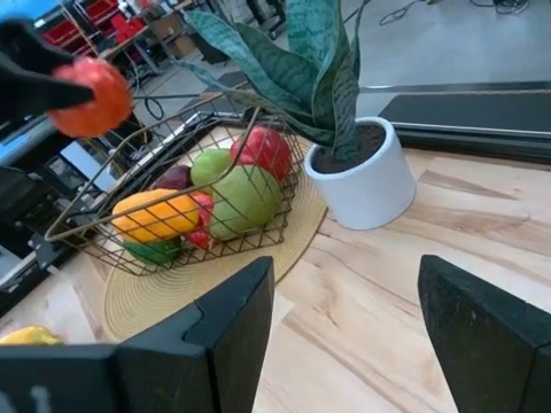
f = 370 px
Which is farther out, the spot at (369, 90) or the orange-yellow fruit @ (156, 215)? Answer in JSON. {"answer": "spot at (369, 90)"}
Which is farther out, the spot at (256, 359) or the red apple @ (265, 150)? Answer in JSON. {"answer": "red apple @ (265, 150)"}
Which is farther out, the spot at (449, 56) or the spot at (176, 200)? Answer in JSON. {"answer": "spot at (449, 56)"}
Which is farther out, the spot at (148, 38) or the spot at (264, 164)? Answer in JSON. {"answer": "spot at (148, 38)"}
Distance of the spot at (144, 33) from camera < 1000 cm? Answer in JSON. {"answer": true}
